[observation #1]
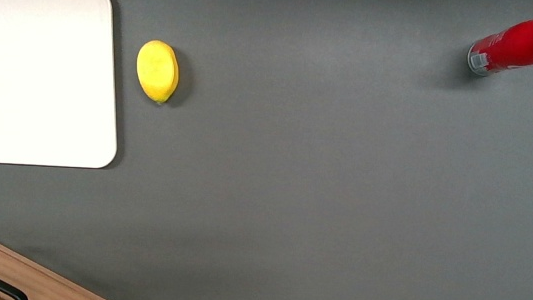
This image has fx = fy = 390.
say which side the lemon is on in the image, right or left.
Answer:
Left.
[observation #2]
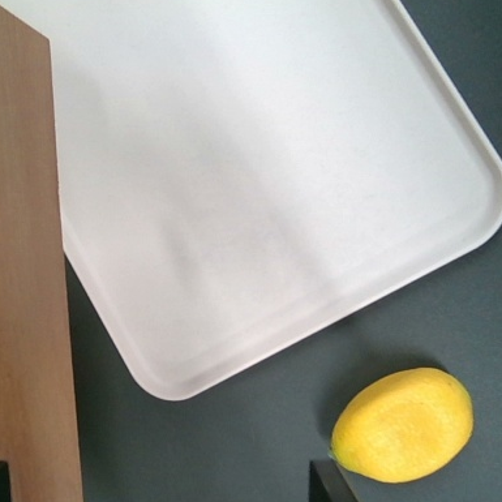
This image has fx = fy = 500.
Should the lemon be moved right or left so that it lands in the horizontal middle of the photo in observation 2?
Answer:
Left.
